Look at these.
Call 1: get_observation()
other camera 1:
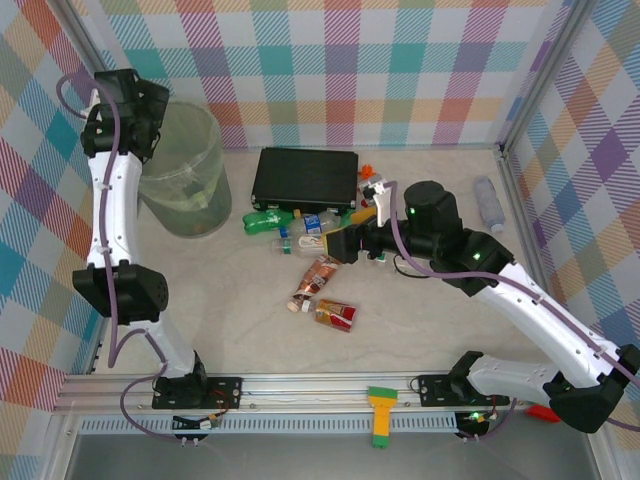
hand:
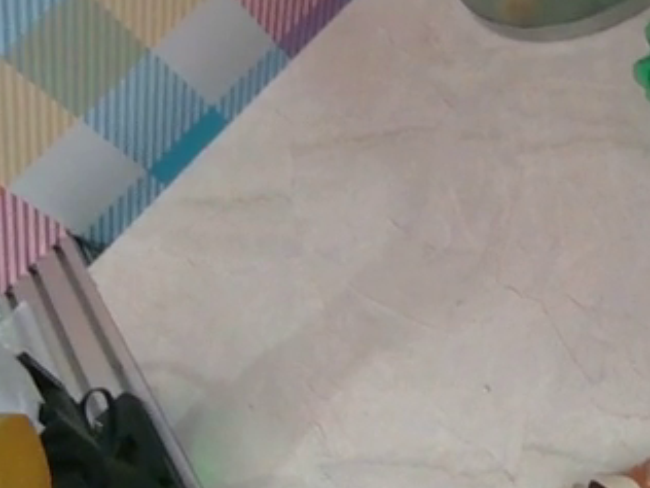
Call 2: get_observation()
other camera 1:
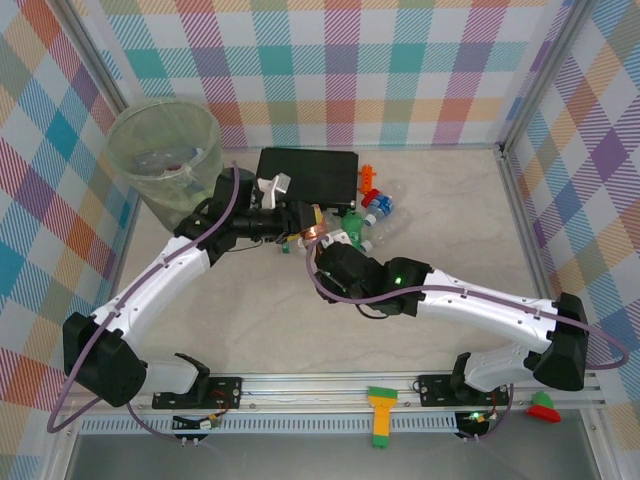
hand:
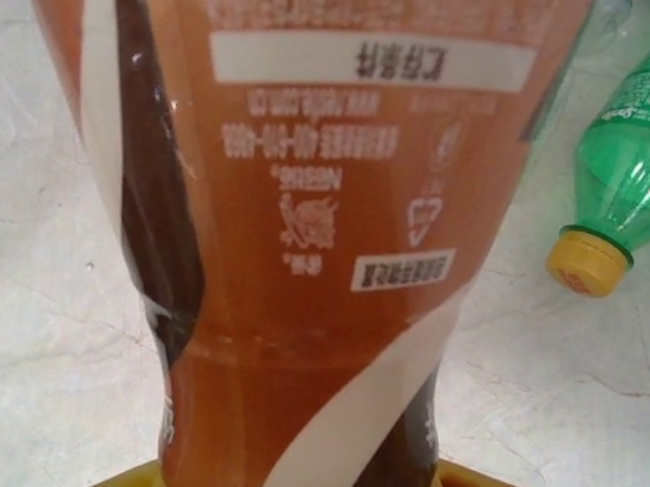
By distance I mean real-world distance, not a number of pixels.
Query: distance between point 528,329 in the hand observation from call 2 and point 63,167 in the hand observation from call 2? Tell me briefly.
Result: Close to 27.6 cm.
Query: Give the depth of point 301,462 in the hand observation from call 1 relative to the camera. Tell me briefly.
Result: Around 52.4 cm.
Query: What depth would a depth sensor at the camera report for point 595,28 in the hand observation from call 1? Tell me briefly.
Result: Somewhere near 54.7 cm.
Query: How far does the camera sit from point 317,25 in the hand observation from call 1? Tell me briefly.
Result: It's about 80.3 cm away.
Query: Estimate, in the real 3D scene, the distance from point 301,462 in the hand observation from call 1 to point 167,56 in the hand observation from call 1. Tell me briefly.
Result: The distance is about 39.8 cm.
